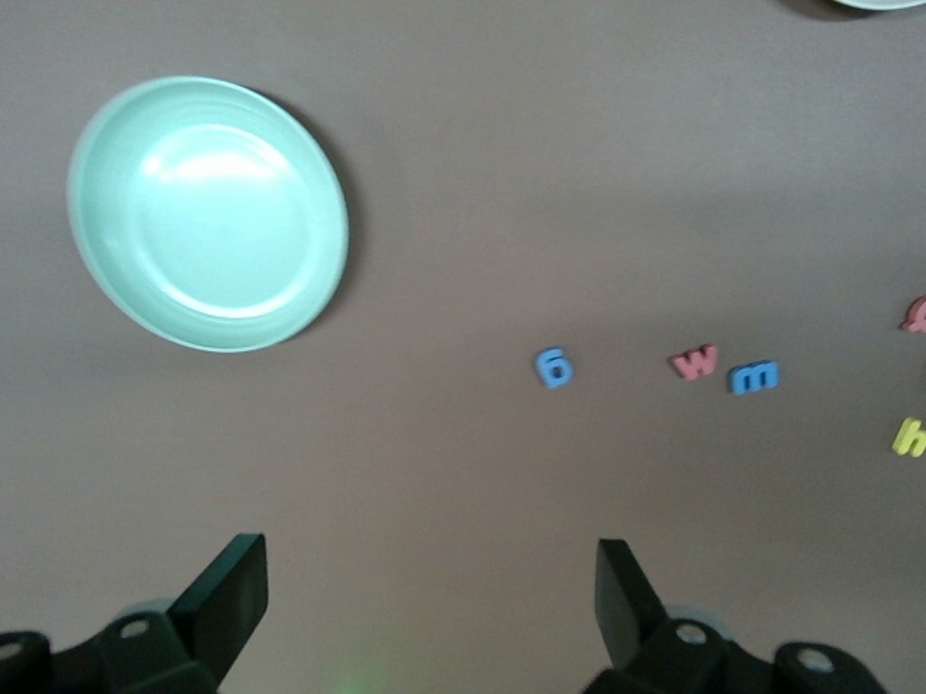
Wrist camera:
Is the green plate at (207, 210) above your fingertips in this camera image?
yes

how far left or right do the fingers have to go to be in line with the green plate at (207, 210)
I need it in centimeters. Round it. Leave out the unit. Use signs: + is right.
-19

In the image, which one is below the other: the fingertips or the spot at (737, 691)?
the spot at (737, 691)

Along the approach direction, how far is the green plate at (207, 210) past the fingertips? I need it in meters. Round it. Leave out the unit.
0.28

